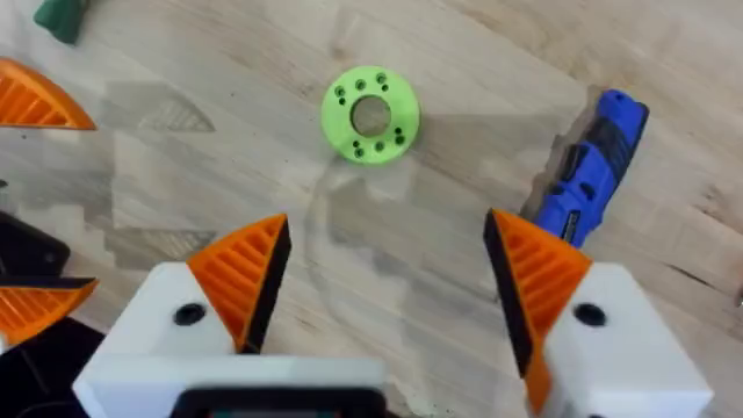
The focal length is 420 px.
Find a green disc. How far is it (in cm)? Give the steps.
Pixel: (365, 81)
Endpoints: (370, 66), (370, 164)
Size in the image = 164 − 66 = 98 px
Actual size ≈ 8.6 cm
Depth = focal length × actual size ÷ size in the image = 420 × 8.6 ÷ 98 = 36.9 cm
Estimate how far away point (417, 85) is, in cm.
39.6
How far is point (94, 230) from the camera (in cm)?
42.5
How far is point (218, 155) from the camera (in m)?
0.410
